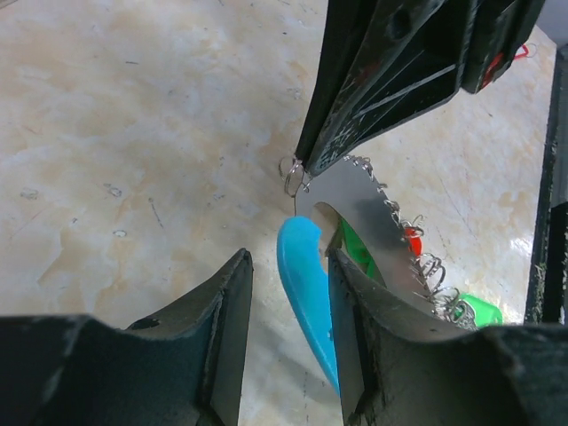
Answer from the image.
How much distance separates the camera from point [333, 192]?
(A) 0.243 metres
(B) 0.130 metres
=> A
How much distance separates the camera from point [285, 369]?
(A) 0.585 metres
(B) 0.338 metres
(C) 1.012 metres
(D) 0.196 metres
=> D
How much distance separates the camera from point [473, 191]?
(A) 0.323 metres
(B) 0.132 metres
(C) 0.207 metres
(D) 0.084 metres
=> A
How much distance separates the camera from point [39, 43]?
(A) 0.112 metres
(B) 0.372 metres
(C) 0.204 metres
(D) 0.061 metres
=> C
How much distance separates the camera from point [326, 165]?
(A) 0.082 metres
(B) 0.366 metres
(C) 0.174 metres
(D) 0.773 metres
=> C
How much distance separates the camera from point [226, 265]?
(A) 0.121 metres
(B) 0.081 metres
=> A
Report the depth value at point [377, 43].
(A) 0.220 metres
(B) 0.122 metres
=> B
